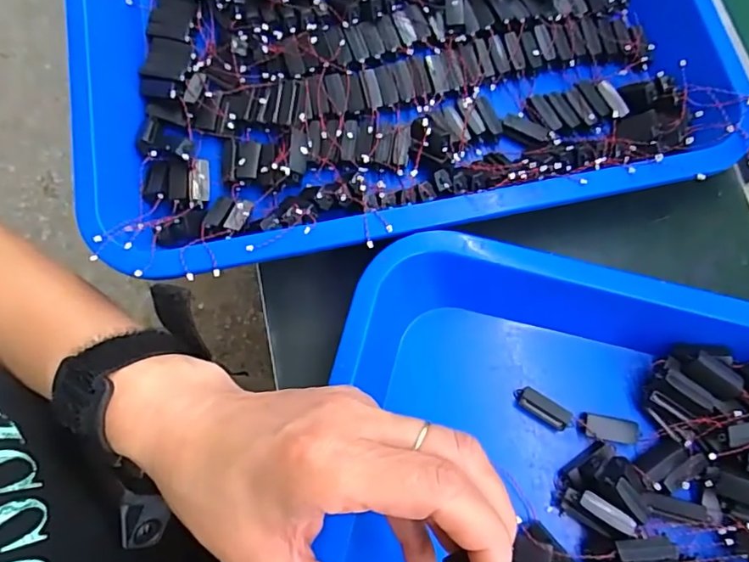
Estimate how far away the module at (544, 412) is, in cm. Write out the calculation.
Edges: (516, 390), (571, 426)
Real span ≈ 3.5 cm
Apparent span = √((571 - 516)² + (426 - 390)²) = 66 px
Focal length ≈ 530 px
Distance from the camera = focal length × real span / apparent span = 530 × 3.5 / 66 = 28.1 cm
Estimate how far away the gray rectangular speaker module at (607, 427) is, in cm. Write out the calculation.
Edges: (582, 424), (640, 435)
Real span ≈ 3.1 cm
Apparent span = √((640 - 582)² + (435 - 424)²) = 59 px
Distance from the camera = focal length × real span / apparent span = 530 × 3.1 / 59 = 27.8 cm
